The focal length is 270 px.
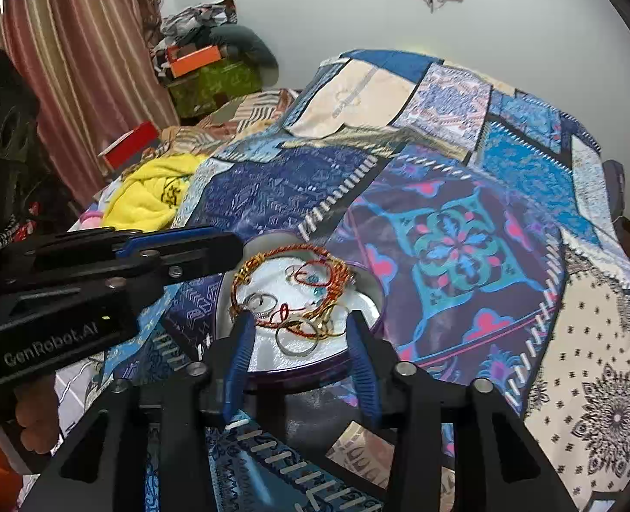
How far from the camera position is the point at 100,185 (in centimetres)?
124.8

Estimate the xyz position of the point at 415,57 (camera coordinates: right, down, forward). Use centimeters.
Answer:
(27.3, -51.3, 51.8)

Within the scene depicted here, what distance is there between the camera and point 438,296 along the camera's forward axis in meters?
0.172

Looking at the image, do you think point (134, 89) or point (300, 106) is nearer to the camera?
point (300, 106)

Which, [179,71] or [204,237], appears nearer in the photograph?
[204,237]

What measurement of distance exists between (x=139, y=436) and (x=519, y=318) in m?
0.220

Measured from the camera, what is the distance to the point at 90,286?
0.191ft

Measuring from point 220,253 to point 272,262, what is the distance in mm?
58

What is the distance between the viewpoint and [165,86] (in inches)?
48.83

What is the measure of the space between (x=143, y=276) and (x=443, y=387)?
105mm

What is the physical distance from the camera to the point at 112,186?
65.3 cm

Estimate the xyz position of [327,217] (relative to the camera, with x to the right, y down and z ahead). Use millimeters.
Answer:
(11, -32, 223)

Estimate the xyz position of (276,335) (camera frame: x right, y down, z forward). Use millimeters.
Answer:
(-20, 43, 138)

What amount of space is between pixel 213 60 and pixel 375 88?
3.783ft

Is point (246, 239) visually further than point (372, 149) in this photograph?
No

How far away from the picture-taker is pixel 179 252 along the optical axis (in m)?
0.104

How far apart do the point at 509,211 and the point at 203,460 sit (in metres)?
0.268

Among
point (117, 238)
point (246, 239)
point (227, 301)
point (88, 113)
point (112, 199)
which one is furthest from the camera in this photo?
point (88, 113)

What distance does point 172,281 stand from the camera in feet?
0.319

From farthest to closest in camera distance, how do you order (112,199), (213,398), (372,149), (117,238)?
(112,199) → (372,149) → (117,238) → (213,398)

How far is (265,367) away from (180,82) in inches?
65.91

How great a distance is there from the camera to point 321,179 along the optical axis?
25.0 cm

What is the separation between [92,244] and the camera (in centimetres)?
9.7
